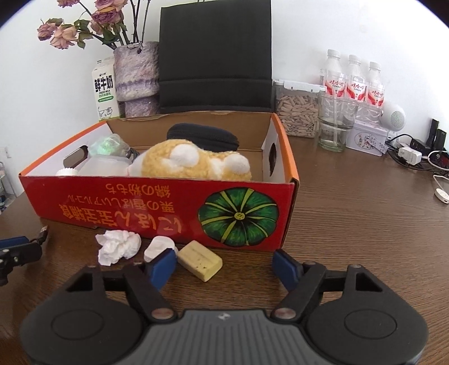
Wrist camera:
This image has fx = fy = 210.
closest between the yellow block and the white round cap at pixel (331, 52) = yellow block
the yellow block measured width (cm) = 2.3
the yellow block at pixel (195, 257) → the red cardboard box at pixel (226, 214) length (cm) = 4.0
the white round cap at pixel (331, 52) / the white tissue at pixel (119, 243) distance (cm) = 54.3
